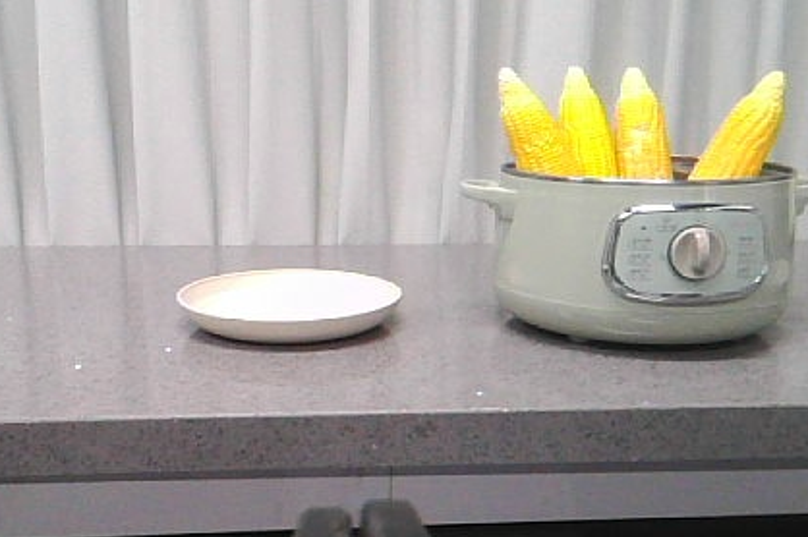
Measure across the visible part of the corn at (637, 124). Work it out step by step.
Actual size ≈ 4.5 cm
Edge pixels: (613, 126), (665, 122)
Size in the image = √((665 − 613)² + (126 − 122)²) = 52 px
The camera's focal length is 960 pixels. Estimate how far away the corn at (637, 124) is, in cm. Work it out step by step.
Depth = focal length × actual size / size in the image = 960 × 4.5 / 52 = 83.1 cm
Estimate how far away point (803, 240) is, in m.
1.248
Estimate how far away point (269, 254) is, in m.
1.168
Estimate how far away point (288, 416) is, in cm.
61.8
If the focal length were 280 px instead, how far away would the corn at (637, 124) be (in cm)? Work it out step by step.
Depth = focal length × actual size / size in the image = 280 × 4.5 / 52 = 24.2 cm
